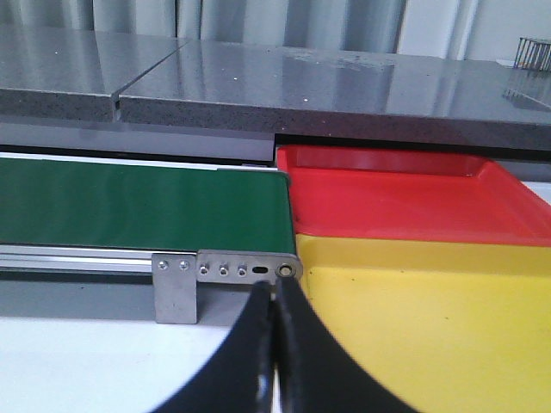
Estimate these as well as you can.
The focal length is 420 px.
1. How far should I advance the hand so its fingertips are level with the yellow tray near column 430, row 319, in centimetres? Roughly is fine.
21
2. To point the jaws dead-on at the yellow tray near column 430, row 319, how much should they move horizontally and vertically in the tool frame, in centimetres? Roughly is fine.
13 right, 16 down
